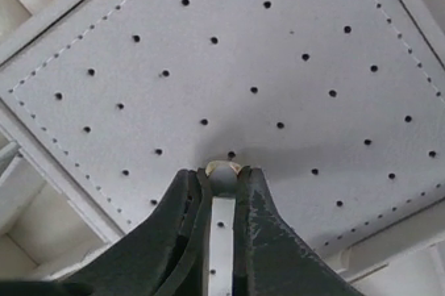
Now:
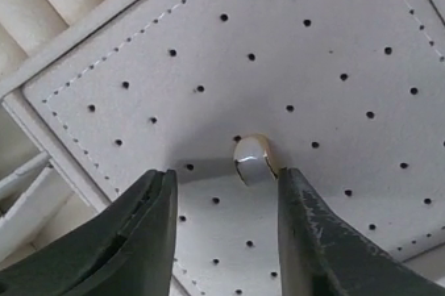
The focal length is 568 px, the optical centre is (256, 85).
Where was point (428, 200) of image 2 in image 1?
[392, 175]
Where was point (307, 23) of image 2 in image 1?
[267, 4]
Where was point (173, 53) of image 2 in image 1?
[136, 39]
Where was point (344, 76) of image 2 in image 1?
[305, 56]
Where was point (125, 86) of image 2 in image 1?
[91, 73]
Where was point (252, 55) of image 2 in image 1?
[214, 39]
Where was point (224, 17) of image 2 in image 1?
[185, 2]
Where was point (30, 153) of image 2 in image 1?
[0, 143]
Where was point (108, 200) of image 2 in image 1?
[80, 188]
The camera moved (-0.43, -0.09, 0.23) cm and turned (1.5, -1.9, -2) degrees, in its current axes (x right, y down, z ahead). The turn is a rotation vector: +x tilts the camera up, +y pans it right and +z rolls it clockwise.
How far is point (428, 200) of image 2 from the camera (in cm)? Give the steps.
Match in image 1: (392, 175)
Lens distortion: small
With the camera's turn undone = (392, 175) rotated by (-1.5, 1.9, 2) degrees = (409, 196)
Shift in x = 409 − 428 = -19 px
Pixels from centre = 409 − 256 = 153 px
Depth = (focal length × move right − pixels from centre × move ahead) ÷ shift = (568 × (-0.43) − 153 × 0.23) ÷ (-19) = (-244.24 − 35.19) ÷ (-19) = -279.43 ÷ (-19) = 14.7 cm
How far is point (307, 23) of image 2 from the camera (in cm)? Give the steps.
Match in image 1: (267, 4)
Lens distortion: small
With the camera's turn undone = (267, 4) rotated by (-1.5, 1.9, 2) degrees = (288, 20)
Shift in x = 288 − 307 = -19 px
Pixels from centre = 288 − 256 = 32 px
Depth = (focal length × move right − pixels from centre × move ahead) ÷ shift = (568 × (-0.43) − 32 × 0.23) ÷ (-19) = (-244.24 − 7.36) ÷ (-19) = -251.6 ÷ (-19) = 13.2 cm
